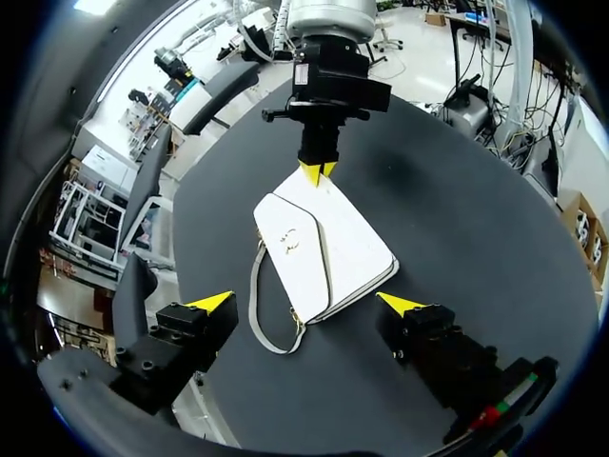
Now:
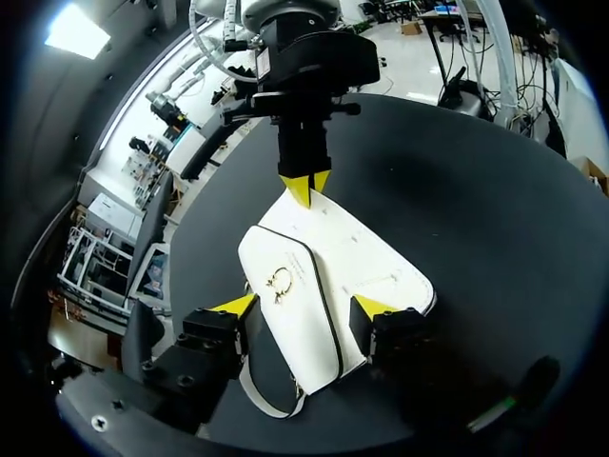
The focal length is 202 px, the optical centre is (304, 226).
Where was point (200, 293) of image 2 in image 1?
[208, 247]
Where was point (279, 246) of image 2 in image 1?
[291, 212]
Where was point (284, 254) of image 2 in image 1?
[295, 219]
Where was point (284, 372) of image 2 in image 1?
[287, 313]
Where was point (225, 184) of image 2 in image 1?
[235, 146]
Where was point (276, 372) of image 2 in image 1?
[277, 315]
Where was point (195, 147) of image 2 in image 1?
[200, 104]
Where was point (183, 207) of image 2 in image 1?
[179, 160]
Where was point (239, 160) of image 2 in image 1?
[249, 127]
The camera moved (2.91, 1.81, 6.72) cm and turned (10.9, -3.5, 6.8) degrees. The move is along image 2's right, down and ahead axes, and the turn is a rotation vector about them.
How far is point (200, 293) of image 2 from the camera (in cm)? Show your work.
In image 1: (208, 247)
Lens distortion: too large to triangulate
Depth ≈ 36.4 cm
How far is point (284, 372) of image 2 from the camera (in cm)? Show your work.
In image 1: (287, 313)
Lens distortion: too large to triangulate
Depth ≈ 19.0 cm
